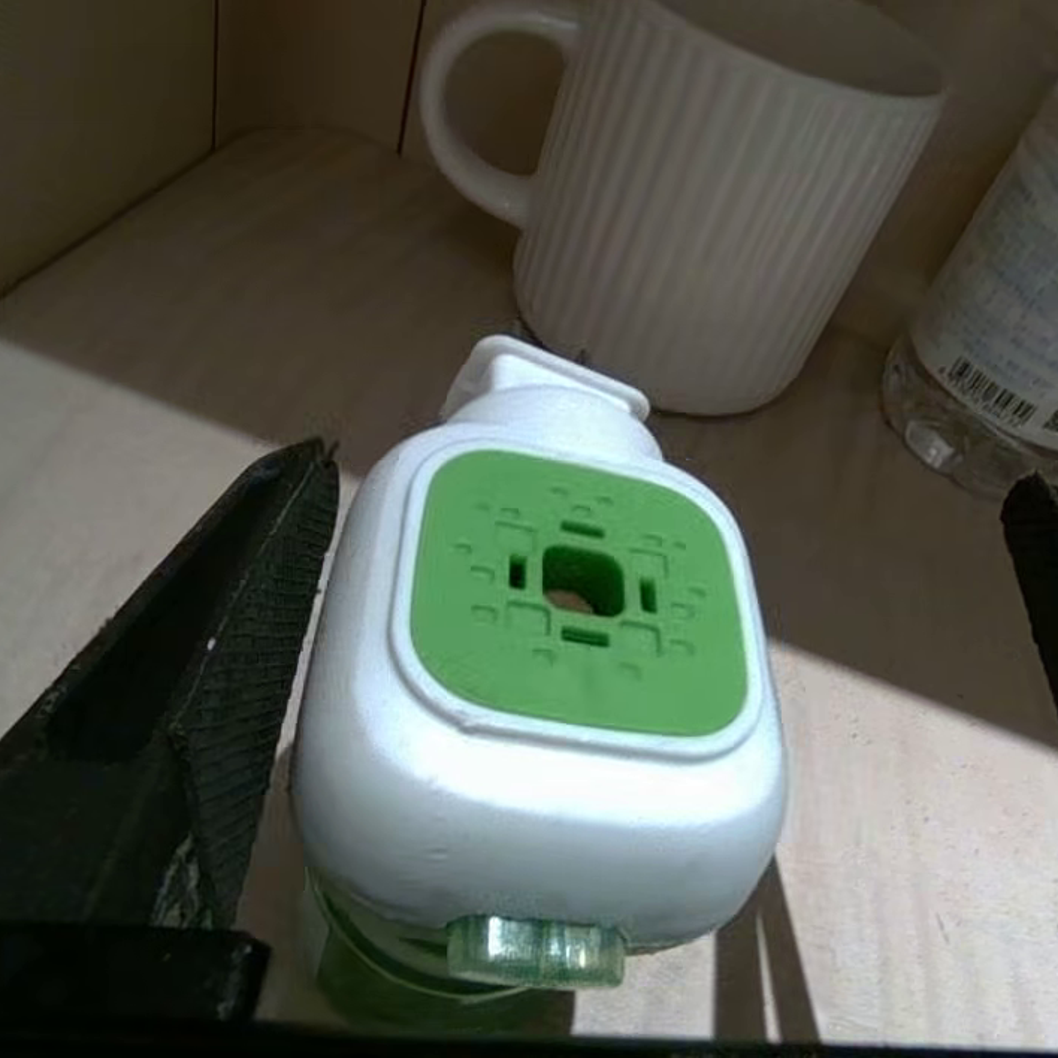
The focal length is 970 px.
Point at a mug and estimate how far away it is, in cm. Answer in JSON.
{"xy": [752, 91], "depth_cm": 20.8}
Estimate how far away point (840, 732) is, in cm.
20.9
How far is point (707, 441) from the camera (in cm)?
27.2
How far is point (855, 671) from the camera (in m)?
0.22
